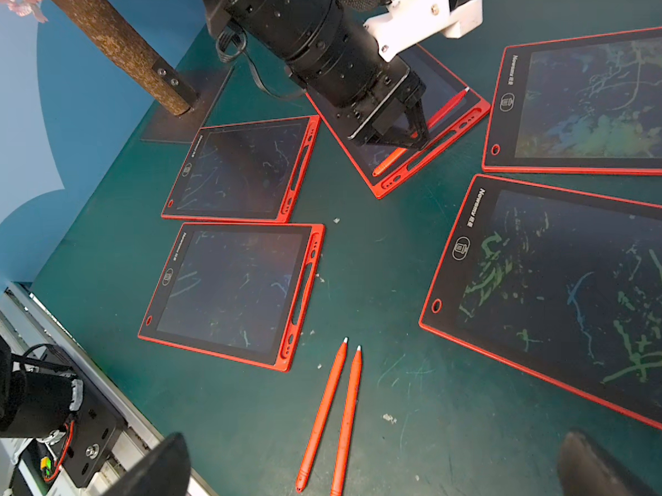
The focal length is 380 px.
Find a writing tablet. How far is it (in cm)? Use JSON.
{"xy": [645, 304], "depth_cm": 26.3}
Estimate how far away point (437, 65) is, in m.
0.432
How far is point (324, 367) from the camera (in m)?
0.343
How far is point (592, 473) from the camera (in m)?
0.085
